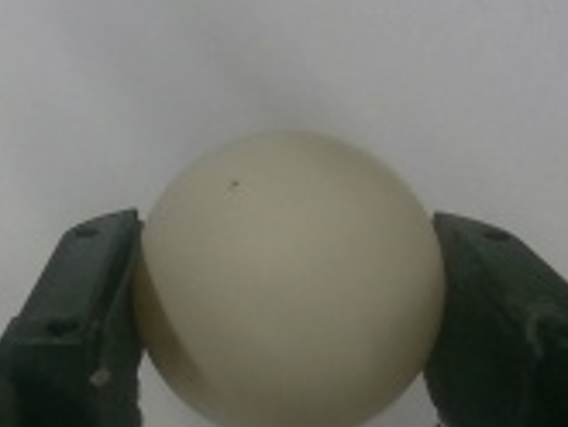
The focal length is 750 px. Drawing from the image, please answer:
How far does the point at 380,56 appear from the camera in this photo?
0.247m

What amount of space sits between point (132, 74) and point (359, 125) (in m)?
0.072

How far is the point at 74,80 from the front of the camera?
0.225 meters

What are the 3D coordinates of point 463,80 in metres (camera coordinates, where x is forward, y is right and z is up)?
(0.250, 0.057, 0.043)

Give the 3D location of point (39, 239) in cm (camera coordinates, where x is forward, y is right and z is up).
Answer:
(20.8, -7.0, -0.7)

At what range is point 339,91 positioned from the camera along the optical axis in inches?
9.47

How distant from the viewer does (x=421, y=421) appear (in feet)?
0.697

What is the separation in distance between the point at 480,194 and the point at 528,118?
0.107 ft

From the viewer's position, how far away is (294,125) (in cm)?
23.4

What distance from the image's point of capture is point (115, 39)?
0.232 meters

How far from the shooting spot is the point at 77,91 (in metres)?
0.224

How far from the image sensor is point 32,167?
214 mm

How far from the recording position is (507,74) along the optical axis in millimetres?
254

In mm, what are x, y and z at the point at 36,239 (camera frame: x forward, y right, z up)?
(208, -71, -7)
